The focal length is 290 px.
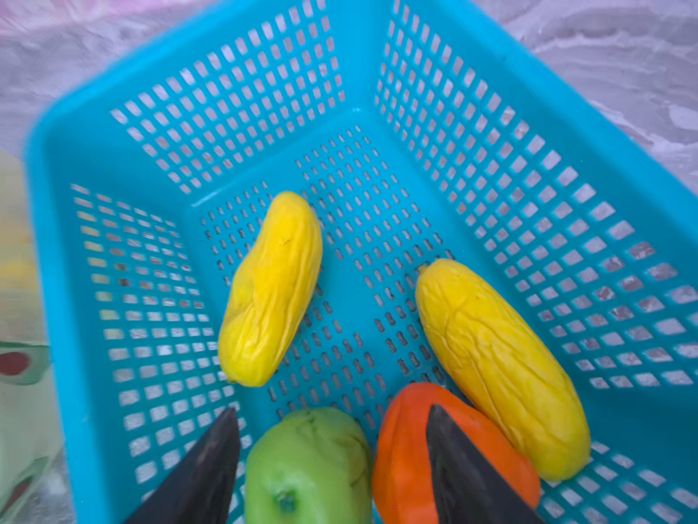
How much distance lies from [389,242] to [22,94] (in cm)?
48.4

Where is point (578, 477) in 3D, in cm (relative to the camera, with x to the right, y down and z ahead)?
(11.8, 10.4, 16.3)

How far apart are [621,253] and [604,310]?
0.03 m

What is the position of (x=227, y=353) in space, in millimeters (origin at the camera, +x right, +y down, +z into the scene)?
(-73, 51, 172)

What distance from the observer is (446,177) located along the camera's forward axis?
22.2 cm

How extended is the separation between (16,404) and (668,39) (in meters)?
0.54

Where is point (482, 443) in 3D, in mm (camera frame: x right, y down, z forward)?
(60, 77, 139)

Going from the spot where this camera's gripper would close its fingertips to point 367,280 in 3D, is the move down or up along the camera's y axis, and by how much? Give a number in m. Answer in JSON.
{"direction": "up", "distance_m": 0.035}

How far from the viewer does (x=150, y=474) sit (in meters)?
0.12

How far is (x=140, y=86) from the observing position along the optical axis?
182mm

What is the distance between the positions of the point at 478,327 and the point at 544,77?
0.12m

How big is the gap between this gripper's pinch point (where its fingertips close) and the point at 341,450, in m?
0.06

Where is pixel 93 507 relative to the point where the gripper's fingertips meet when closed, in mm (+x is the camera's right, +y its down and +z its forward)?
(-89, 38, 11)

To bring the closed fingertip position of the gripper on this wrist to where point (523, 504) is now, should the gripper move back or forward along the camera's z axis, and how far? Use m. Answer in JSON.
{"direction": "back", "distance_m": 0.033}

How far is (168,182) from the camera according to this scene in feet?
0.76

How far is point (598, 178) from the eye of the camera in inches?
5.46

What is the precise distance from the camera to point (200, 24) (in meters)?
0.18

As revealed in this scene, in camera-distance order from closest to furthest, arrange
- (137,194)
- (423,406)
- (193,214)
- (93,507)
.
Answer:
(93,507) → (423,406) → (137,194) → (193,214)

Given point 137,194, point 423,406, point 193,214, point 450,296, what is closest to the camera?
point 423,406

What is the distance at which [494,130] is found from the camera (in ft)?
0.61

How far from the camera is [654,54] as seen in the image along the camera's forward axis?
10.59 inches

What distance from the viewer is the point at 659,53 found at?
0.882 ft

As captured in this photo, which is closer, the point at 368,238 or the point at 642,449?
the point at 642,449

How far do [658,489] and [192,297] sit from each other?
0.891 feet

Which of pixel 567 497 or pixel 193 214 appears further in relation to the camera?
pixel 193 214

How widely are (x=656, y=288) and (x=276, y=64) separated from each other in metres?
0.25

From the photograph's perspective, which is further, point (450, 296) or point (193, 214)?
point (193, 214)
